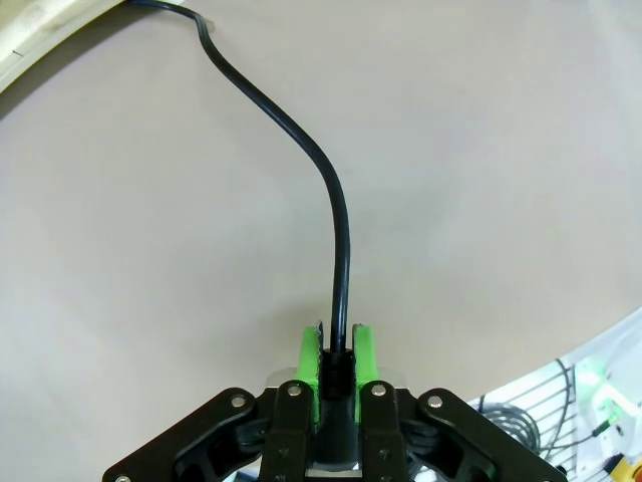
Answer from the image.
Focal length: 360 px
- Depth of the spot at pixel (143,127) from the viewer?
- 0.250 m.
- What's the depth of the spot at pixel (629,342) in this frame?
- 0.391 m.
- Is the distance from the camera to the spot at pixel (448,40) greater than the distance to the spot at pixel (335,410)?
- Yes.
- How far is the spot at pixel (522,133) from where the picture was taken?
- 0.245 m.
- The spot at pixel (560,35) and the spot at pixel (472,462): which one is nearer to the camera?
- The spot at pixel (472,462).
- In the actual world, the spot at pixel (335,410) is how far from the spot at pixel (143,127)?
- 0.246 m.
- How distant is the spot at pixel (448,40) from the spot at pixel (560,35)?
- 0.119 m.
